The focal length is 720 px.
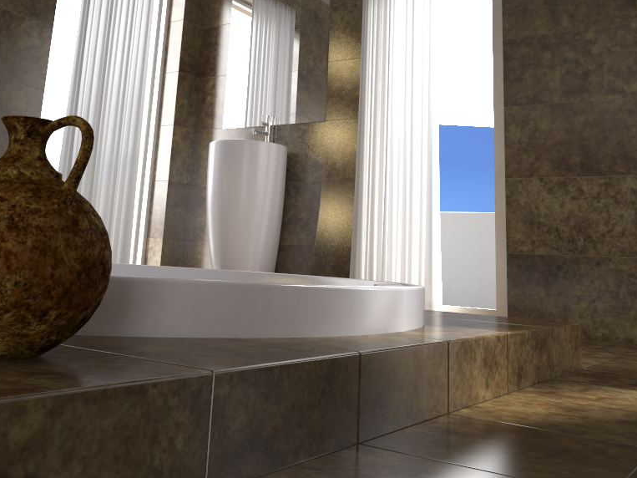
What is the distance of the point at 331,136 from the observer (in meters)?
4.15

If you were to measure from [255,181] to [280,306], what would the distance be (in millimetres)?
2763

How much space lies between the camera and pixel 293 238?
425cm

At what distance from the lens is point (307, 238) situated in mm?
4199

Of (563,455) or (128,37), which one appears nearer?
(563,455)

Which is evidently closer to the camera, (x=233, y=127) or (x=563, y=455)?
(x=563, y=455)

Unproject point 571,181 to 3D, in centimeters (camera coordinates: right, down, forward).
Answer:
(118, -27, 344)

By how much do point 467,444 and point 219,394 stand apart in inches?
18.4

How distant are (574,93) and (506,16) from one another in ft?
1.78

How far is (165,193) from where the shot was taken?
4.54 m

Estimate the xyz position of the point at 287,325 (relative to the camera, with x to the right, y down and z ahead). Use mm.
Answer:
(-53, 140, 1261)

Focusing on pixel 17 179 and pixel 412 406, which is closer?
pixel 17 179

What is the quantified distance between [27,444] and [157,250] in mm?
3974

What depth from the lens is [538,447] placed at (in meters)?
1.17

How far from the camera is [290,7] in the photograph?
4.35 m

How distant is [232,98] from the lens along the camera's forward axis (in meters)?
4.55

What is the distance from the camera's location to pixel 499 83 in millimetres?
3742

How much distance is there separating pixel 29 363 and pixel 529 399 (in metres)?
1.12

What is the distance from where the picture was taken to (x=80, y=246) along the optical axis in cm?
79

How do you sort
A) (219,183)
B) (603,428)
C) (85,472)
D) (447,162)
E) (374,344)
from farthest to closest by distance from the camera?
(447,162) > (219,183) > (603,428) > (374,344) > (85,472)

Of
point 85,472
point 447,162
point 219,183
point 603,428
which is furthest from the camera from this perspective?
point 447,162

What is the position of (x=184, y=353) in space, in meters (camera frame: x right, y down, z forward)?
(-0.17, 0.14, 0.96)

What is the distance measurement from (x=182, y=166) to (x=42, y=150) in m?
3.85
